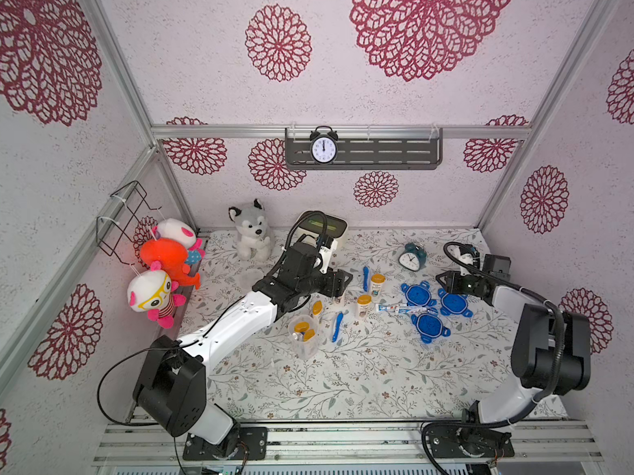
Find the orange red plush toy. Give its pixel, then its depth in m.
(170, 253), 0.907 m
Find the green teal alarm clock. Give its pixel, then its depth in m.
(413, 258), 1.070 m
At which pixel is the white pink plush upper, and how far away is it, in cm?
(171, 228), 95.7 cm
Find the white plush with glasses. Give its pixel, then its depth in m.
(151, 290), 0.817 m
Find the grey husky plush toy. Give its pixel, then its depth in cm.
(254, 237), 101.7 cm
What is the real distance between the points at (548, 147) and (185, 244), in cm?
118.5
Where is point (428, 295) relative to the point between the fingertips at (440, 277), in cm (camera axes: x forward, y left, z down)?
5.6, 1.7, 6.4
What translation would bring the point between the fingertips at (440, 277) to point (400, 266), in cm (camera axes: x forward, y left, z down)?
13.4, 9.5, -3.4
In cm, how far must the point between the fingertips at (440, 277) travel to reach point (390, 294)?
17.2
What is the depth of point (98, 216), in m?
0.74
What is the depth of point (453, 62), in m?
0.82
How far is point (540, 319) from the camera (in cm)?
50.7
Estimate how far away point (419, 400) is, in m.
0.82
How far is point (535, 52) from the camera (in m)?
0.80
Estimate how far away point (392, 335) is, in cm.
94.6
